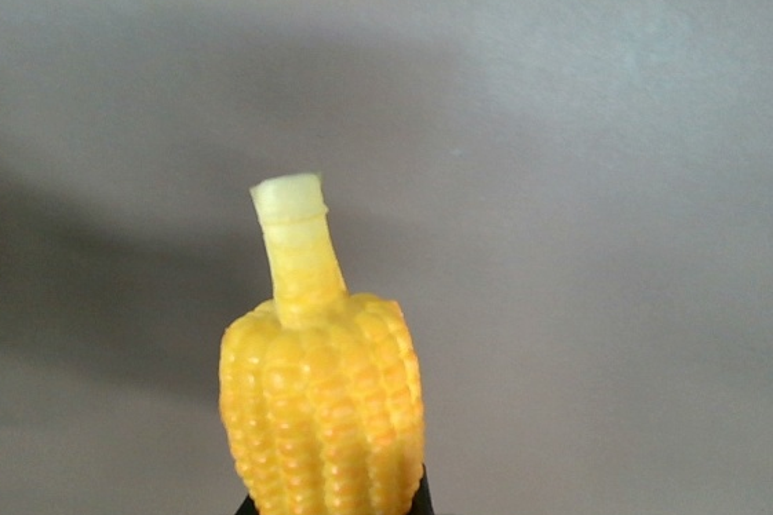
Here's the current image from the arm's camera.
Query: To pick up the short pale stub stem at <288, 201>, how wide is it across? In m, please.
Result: Approximately 0.014 metres.
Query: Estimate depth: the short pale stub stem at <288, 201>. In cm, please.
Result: Approximately 11.6 centimetres.
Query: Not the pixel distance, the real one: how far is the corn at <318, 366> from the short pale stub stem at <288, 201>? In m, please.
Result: Approximately 0.036 metres.
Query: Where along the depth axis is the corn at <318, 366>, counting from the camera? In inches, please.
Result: Approximately 4.3 inches.
